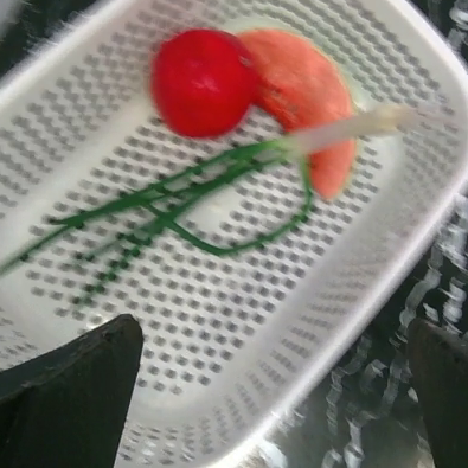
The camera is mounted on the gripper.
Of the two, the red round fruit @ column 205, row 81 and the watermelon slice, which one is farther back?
The watermelon slice

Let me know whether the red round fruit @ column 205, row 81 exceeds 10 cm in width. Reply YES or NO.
NO

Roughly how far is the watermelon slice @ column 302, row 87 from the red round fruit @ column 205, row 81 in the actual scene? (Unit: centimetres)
Approximately 8.8 cm

